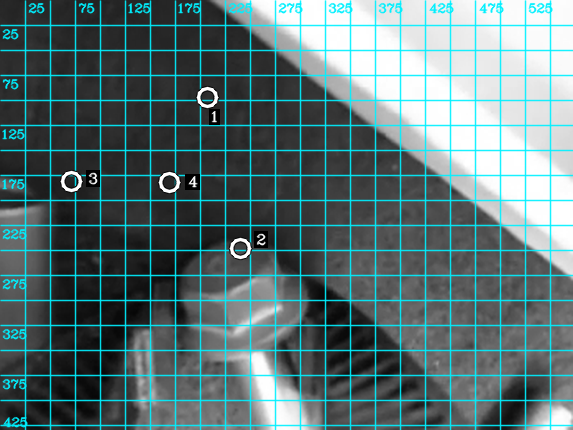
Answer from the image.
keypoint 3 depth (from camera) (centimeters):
10.5
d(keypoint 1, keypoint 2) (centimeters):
2.3
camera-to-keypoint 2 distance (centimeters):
11.1
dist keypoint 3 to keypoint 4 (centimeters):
1.4
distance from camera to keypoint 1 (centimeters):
10.6
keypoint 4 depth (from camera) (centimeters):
10.9
